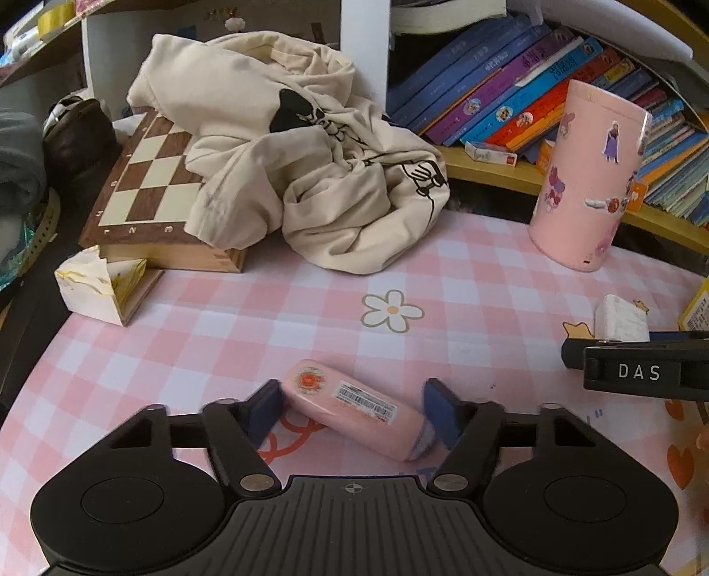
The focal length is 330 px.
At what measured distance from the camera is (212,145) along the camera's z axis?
0.610 feet

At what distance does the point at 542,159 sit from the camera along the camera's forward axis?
12.71 inches

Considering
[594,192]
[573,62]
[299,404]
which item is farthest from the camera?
[573,62]

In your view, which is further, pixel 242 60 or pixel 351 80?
pixel 351 80

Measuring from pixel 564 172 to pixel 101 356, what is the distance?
14.81 inches

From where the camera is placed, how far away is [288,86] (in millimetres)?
189

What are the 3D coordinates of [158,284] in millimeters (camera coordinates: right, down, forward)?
(-152, -17, 222)

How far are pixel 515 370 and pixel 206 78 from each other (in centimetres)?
26.8

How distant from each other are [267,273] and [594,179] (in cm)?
26.7

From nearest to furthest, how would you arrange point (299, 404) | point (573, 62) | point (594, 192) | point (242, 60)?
point (299, 404), point (242, 60), point (594, 192), point (573, 62)

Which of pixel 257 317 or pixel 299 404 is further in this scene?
pixel 257 317

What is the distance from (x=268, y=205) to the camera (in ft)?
0.66

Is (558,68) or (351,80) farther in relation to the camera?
(558,68)

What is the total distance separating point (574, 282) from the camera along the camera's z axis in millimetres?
241

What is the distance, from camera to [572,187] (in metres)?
0.22

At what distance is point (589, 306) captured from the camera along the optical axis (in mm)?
220

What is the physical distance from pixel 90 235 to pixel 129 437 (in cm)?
21.5

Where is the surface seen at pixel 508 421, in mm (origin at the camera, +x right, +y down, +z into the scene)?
(46, 34, 88)

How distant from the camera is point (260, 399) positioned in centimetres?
12.0

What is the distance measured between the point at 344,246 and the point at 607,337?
19.9cm

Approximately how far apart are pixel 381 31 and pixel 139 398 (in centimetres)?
32.1

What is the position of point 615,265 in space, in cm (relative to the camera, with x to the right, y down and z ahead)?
(27.1, -4.3, 26.7)

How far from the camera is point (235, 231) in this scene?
0.603 feet
